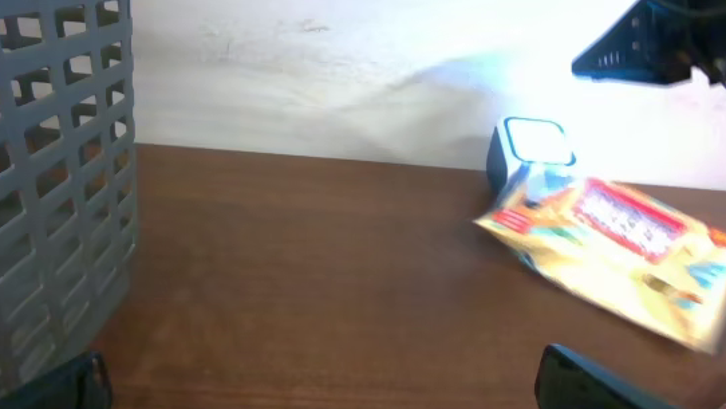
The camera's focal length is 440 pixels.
fingertip distance (the cream snack bag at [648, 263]) (mm) = 417
